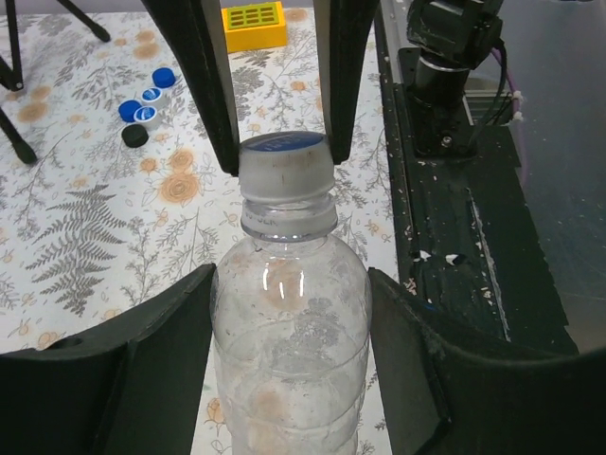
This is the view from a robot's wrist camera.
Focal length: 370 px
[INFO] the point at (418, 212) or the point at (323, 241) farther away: point at (418, 212)
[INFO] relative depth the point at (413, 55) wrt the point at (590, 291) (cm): 17.8
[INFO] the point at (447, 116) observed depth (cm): 44.8
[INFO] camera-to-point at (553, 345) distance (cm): 31.2
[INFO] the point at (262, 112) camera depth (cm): 47.6
